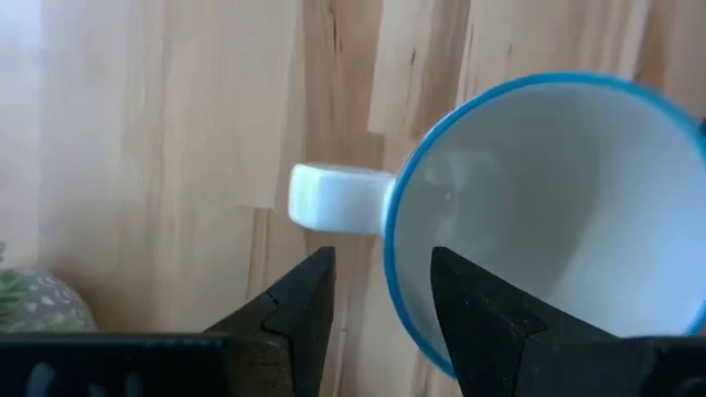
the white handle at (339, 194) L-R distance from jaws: left by 14 millimeters
